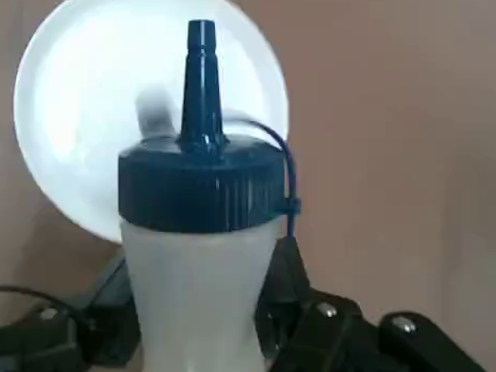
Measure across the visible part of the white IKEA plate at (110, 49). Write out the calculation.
Actual size ≈ 18.0 cm
Edge pixels: (26, 162), (250, 20)
Size in pixels = sqrt((250 - 26)^2 + (162 - 20)^2) = 265 px
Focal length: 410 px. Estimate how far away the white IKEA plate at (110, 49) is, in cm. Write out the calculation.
Distance from the camera = focal length * actual size / size in pixels = 410 * 18.0 / 265 = 27.8 cm
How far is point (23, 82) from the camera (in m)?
0.249
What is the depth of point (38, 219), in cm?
25.5
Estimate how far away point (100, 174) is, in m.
0.272
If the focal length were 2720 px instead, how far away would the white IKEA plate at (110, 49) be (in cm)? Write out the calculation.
Distance from the camera = focal length * actual size / size in pixels = 2720 * 18.0 / 265 = 184.8 cm
